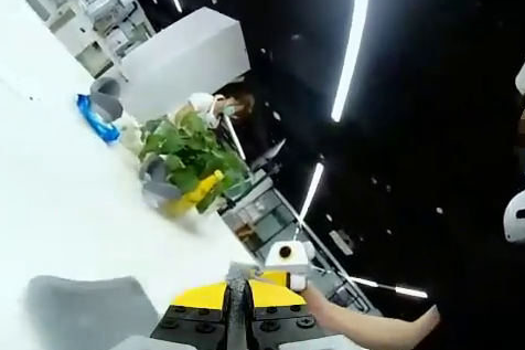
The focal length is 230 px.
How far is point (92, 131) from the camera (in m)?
0.512
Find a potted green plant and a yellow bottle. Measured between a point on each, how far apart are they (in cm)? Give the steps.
Potted green plant: at (186, 147), depth ≈ 70.6 cm
Yellow bottle: at (178, 208), depth ≈ 69.2 cm
Difference across the image ≈ 18.8 cm
Depth difference = 70.6 - 69.2 = 1.4 cm
Straight-line distance = sqrt(difference across the image^2 + depth difference^2) = sqrt(18.8^2 + 1.4^2) = 18.9 cm
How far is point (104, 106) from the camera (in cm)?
52.3
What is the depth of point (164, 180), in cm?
69.2
